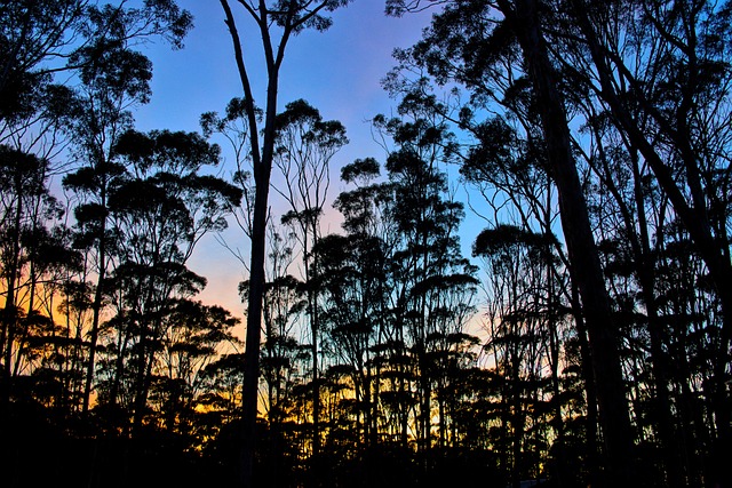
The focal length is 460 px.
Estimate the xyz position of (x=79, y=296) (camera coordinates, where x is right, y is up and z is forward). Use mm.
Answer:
(-12602, -2314, 20125)

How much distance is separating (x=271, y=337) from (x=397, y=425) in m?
7.09

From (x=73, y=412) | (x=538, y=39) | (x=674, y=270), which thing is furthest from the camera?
(x=73, y=412)

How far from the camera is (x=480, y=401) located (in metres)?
20.0

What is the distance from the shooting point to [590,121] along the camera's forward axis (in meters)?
11.2

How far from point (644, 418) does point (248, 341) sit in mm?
16414

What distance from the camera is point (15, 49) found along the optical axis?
7.62 meters

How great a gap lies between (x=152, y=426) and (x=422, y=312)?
11429mm

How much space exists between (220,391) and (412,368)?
30.6 ft

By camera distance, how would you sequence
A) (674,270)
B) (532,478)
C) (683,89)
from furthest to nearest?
(532,478) > (674,270) > (683,89)

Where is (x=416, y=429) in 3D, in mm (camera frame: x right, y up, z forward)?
(2164, -7878, 19453)

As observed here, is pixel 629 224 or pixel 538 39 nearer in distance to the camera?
pixel 538 39

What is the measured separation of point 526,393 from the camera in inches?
704

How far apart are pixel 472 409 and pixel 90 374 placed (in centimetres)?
1520

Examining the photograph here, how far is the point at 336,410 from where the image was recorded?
21.7m

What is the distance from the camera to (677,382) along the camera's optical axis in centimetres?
1088

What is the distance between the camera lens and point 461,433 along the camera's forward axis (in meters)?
21.2

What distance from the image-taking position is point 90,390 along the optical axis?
16.7 m

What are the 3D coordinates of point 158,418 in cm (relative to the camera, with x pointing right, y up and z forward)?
(-903, -761, 1991)

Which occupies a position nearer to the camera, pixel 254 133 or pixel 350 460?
pixel 254 133

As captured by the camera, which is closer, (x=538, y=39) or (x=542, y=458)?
(x=538, y=39)

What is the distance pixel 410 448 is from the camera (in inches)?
714

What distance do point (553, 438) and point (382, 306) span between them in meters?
12.6
